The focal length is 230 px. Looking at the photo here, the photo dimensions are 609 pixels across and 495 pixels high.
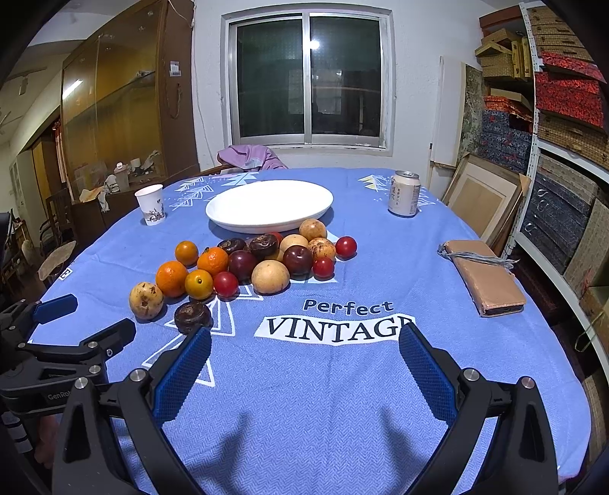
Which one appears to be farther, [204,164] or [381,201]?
[204,164]

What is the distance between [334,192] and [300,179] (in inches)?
5.39

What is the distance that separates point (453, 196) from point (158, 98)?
1932mm

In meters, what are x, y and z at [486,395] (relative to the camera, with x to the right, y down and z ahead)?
(0.059, 0.044, 0.050)

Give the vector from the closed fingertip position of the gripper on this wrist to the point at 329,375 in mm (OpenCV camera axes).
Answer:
(20, 64, 57)

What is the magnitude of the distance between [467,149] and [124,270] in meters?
1.93

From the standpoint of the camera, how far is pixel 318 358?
7.92 inches

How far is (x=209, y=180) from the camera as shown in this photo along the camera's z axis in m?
0.73

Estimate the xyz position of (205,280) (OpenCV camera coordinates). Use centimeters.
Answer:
(-11.9, 2.4, 25.9)

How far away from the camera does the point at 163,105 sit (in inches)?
37.09

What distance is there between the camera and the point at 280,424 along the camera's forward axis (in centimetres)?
15.0

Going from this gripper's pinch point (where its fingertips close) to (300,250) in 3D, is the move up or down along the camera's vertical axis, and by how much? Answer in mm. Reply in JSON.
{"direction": "up", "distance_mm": 49}

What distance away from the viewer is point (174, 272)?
0.26 metres

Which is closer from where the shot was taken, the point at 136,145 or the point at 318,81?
the point at 136,145

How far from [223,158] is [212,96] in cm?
55.0

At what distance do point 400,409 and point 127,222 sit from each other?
668 millimetres

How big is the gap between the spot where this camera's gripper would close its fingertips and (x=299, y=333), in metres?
0.10

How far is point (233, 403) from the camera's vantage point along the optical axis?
0.16 m

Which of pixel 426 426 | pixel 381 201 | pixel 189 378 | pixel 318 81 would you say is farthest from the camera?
pixel 318 81

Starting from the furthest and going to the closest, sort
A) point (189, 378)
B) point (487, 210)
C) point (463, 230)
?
point (487, 210) → point (463, 230) → point (189, 378)

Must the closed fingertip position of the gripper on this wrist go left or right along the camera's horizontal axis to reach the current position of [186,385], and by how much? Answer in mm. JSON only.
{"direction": "left", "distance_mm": 51}

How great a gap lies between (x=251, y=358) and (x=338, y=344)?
8.4 cm

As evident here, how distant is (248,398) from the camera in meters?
0.17

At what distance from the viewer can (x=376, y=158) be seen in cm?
144.9

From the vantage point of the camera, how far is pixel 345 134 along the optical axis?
1.49 metres

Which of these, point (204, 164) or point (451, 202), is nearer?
point (451, 202)

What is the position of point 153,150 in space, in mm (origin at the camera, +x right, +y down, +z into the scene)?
(-971, -697, 1145)
